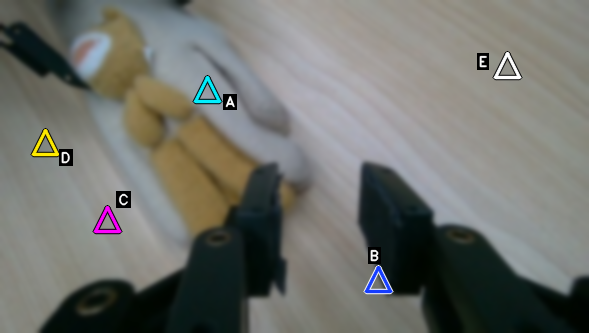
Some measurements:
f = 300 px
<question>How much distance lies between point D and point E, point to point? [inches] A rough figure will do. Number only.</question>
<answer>12</answer>
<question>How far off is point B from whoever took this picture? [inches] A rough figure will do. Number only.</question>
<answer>6</answer>
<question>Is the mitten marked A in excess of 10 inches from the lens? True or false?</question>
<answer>false</answer>
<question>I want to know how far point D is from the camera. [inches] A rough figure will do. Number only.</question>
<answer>7</answer>
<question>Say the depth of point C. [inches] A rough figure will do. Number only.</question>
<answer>7</answer>
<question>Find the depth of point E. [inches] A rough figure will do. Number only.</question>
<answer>8</answer>
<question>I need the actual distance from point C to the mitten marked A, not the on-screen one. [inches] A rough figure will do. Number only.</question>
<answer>4</answer>
